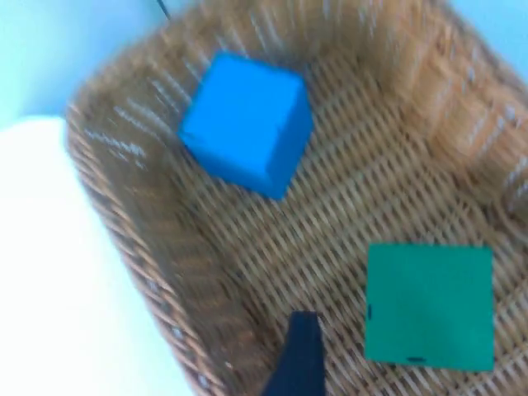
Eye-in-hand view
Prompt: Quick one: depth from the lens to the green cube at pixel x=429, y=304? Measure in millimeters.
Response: ~210 mm

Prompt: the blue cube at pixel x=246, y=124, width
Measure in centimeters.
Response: ~6.9 cm

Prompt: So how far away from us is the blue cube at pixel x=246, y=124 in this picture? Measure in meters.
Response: ~0.250 m

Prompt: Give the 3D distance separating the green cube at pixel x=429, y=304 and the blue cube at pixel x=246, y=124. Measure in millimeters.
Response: ~119 mm

